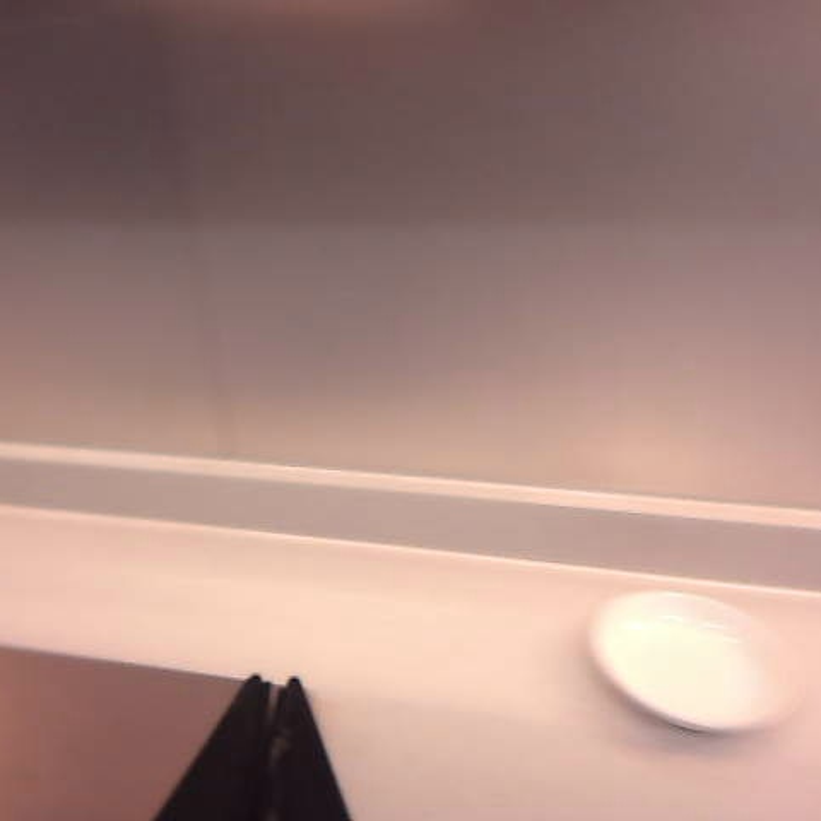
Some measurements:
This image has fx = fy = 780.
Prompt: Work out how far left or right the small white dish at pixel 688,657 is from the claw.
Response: 19.9 cm right

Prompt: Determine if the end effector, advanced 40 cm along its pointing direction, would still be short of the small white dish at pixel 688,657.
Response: no

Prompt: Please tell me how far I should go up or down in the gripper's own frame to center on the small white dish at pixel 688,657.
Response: 27.8 cm down

